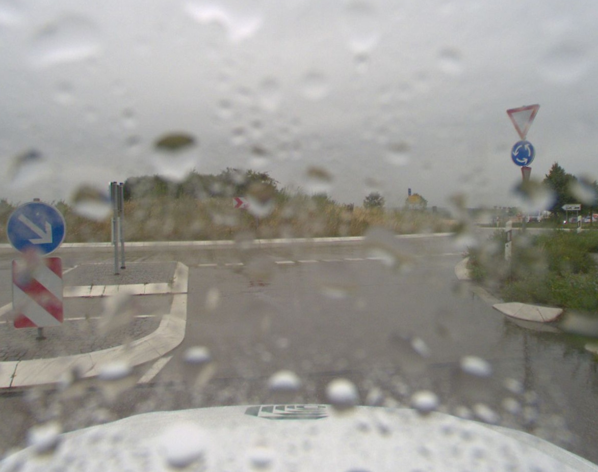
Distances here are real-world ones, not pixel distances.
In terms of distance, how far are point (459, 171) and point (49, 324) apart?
981cm

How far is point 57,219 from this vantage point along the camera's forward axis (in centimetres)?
540

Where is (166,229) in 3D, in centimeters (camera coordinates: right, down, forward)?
(-614, -33, 2256)

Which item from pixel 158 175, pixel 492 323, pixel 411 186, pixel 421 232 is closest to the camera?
pixel 492 323

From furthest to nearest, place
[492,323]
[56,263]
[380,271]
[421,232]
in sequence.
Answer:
[421,232] > [380,271] > [492,323] > [56,263]

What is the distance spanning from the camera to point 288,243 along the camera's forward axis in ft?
69.9

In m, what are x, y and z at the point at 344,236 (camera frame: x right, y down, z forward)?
(2.16, -0.02, 23.97)

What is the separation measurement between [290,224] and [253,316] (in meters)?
17.7

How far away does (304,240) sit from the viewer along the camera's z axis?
22280mm

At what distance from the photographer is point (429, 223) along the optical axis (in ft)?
100

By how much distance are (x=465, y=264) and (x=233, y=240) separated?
1153cm

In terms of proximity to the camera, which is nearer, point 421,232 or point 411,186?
point 421,232

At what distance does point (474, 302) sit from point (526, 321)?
1210 millimetres

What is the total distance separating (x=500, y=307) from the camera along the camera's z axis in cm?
777

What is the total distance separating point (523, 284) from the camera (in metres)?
7.90

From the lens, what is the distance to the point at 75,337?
5397 mm

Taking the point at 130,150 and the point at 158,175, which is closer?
the point at 130,150

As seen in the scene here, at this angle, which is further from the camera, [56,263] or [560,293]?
[560,293]

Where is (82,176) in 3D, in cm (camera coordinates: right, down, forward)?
(-244, -66, 543)

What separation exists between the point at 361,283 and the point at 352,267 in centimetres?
257

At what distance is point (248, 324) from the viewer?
6.86 metres

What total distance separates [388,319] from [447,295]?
245 centimetres

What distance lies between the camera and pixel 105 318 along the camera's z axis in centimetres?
557
